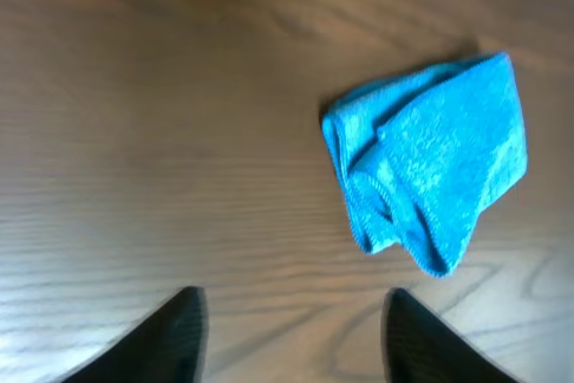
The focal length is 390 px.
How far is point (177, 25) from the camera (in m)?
0.20
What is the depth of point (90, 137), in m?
0.19
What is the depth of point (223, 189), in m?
0.22
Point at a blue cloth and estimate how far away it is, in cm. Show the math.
Position in the image: (423, 132)
Edge pixels: (410, 74), (461, 258)
Size in pixels = sqrt((461 - 410)^2 + (258 - 74)^2) = 191 px
Actual size: about 12.5 cm
Depth = focal length * actual size / size in pixels = 390 * 12.5 / 191 = 25.5 cm
